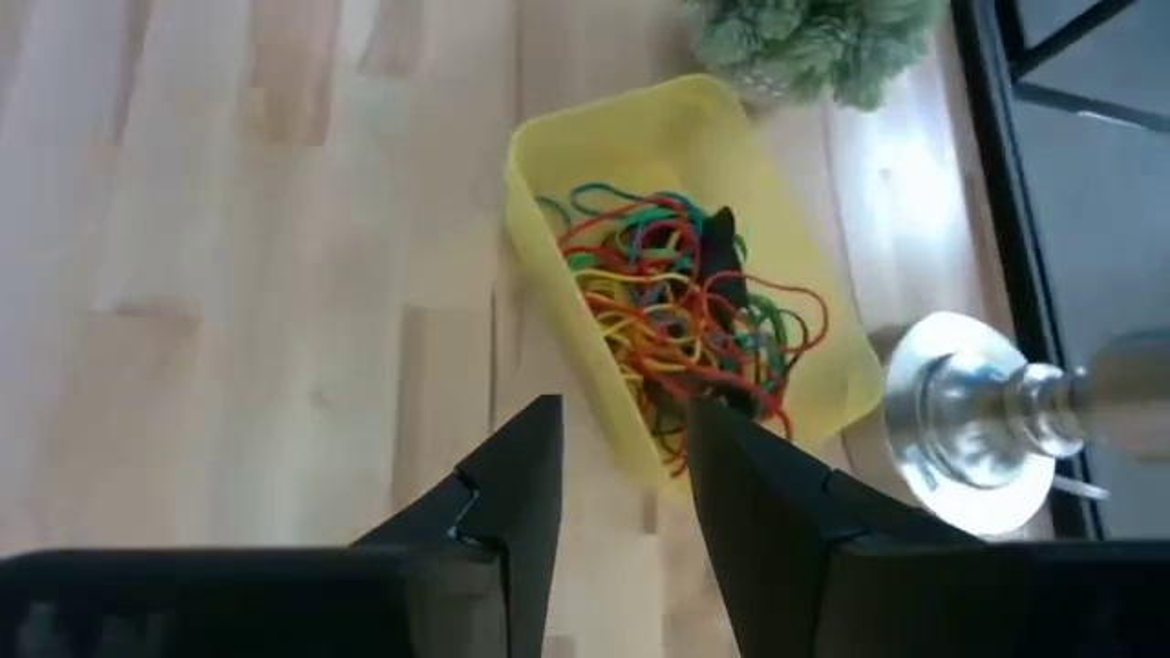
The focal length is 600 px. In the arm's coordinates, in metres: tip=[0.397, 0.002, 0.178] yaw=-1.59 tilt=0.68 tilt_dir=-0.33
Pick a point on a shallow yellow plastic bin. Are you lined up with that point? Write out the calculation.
Shallow yellow plastic bin: at (664, 137)
Spot straight below the gripper: (507, 472)
Error right in the picture ≈ 0.079 m
Error up in the picture ≈ 0.184 m
Picture right, in the arm's axes = (cos(yaw), sin(yaw)) = (cos(-1.59), sin(-1.59)) = (-0.019, -1.000)
Picture up, in the arm's axes = (-sin(yaw), cos(yaw)) = (1.000, -0.019)
Move = error right × picture right + error up × picture up = 0.079 × (-0.019, -1.000) + 0.184 × (1.000, -0.019) = (0.182, -0.082) m
Goal = tip + move = (0.397, 0.002) + (0.182, -0.082) = (0.579, -0.080) m
Length of the move = √(0.182² + (-0.082)²) = 0.200 m
Lined up (within 0.02 m)? 0.200 ≥ 0.02, so no
